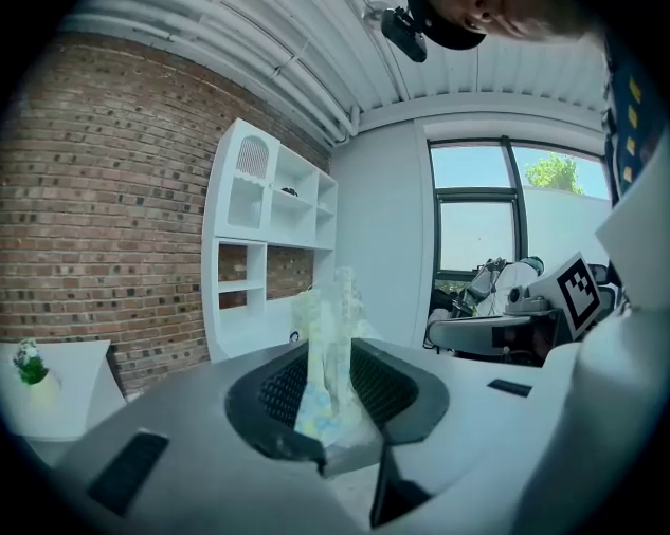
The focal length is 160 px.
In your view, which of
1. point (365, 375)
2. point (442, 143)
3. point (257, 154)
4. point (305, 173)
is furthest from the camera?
point (442, 143)

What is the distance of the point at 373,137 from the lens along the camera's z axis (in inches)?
59.71

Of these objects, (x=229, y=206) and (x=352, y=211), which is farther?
(x=352, y=211)

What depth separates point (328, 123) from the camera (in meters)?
1.245

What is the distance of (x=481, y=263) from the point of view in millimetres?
1258

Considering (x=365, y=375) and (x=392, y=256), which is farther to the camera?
(x=392, y=256)

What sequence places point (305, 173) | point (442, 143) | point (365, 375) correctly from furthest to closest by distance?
point (442, 143), point (305, 173), point (365, 375)

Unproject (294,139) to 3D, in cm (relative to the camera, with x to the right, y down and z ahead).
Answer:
(-41.0, -129.8, 132.0)

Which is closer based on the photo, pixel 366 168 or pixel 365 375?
pixel 365 375

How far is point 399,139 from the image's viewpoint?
1371mm

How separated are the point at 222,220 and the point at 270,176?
392 mm

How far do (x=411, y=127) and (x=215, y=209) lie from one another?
6.549 feet

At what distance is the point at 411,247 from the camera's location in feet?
4.510

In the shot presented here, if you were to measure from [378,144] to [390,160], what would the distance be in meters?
0.280

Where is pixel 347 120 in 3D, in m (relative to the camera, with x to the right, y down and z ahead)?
(0.122, -1.451, 1.220)

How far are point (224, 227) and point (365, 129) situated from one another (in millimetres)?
1914

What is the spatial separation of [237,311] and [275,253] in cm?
55.8

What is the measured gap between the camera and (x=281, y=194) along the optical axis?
939 millimetres

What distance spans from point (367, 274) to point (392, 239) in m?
0.419

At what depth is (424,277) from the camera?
131.9 centimetres

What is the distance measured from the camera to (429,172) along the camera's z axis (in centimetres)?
125.4

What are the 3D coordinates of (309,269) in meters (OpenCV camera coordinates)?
(-0.270, 0.017, 1.677)

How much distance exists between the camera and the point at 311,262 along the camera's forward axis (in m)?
1.704
